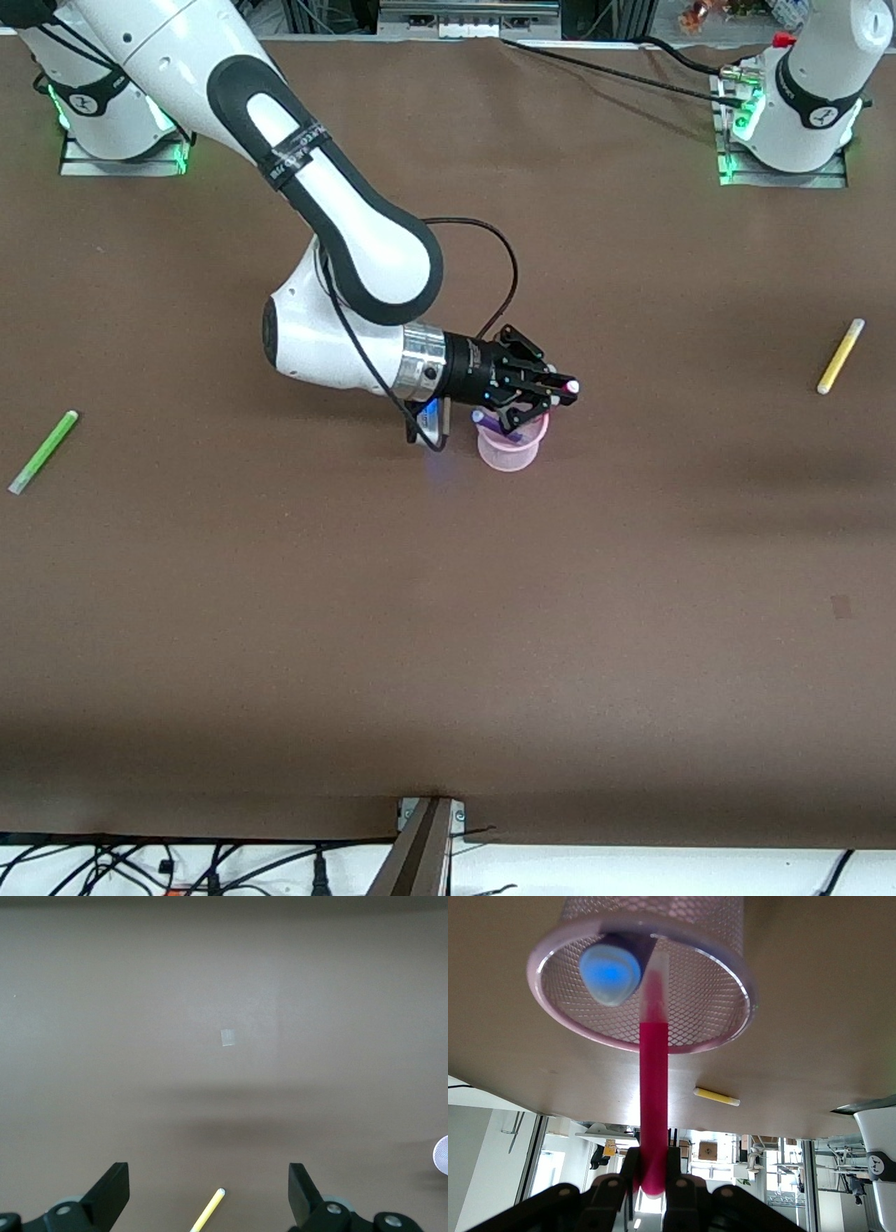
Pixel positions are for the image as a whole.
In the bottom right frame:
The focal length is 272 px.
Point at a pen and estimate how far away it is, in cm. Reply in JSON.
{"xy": [654, 1099], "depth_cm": 13.0}
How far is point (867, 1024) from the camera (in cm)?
28.6
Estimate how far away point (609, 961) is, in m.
0.083
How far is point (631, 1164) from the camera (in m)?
0.137
